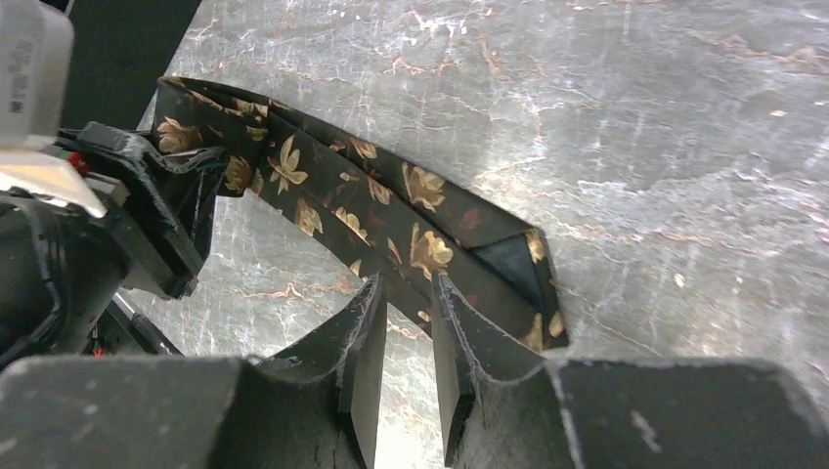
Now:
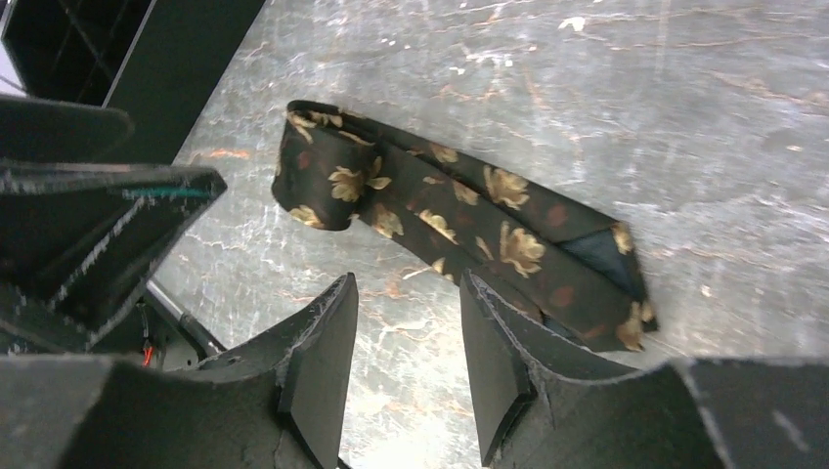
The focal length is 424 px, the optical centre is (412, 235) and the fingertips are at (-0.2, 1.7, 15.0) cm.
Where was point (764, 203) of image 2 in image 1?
[745, 178]
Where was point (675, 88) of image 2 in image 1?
[644, 50]
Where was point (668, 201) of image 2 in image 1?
[637, 179]
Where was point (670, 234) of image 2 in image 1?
[639, 216]
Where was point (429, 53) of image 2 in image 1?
[381, 23]
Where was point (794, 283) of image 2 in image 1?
[778, 270]
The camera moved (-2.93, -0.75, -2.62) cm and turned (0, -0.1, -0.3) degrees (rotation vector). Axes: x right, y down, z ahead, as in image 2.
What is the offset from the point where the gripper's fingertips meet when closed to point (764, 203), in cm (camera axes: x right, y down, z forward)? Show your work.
Same point in image 1: (745, 178)
Lens distortion: small
With the camera's turn undone = (745, 178) rotated by (0, 0.1, 0.3) degrees = (746, 180)
Parallax in y = 180 - 203 = -23 px
Pixels from centre = 180 - 235 = -55 px
Depth = (focal length * move down - pixels from centre * move ahead) / parallax = (424 * (-0.75) - (-55) * (-2.62)) / (-23) = (-318 - 144.1) / (-23) = -462.1 / (-23) = 20.1 cm
Right of the camera: about 16.9 cm
Down from the camera: about -1.5 cm
Offset = (right, down, depth) - fingertips = (16.9, -1.5, 20.1) - (-0.2, 1.7, 15.0) = (17.1, -3.2, 5.1) cm
Is that point where the fingertips would close? no
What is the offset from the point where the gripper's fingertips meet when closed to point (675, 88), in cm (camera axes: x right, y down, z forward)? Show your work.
Same point in image 1: (644, 50)
Lens distortion: small
With the camera's turn undone = (644, 50) rotated by (0, 0.1, 0.3) degrees = (646, 51)
Parallax in y = 51 - 88 = -37 px
Pixels from centre = 51 - 235 = -184 px
Depth = (focal length * move down - pixels from centre * move ahead) / parallax = (424 * (-0.75) - (-184) * (-2.62)) / (-37) = (-318 - 482.08) / (-37) = -800.08 / (-37) = 21.6 cm
Right of the camera: about 13.5 cm
Down from the camera: about -7.6 cm
Offset = (right, down, depth) - fingertips = (13.5, -7.6, 21.6) - (-0.2, 1.7, 15.0) = (13.7, -9.3, 6.6) cm
Is that point where the fingertips would close? no
